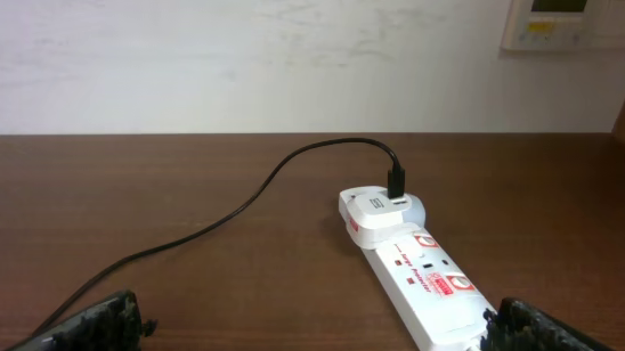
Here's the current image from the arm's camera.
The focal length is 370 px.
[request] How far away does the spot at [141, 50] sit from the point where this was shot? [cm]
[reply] 55.2 centimetres
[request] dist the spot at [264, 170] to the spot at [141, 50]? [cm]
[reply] 26.0 centimetres
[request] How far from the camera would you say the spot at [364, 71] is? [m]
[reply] 0.579 metres
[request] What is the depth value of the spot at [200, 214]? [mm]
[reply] 422 millimetres
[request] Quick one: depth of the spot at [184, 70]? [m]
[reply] 0.568 metres
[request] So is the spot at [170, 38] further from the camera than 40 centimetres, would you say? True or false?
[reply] true
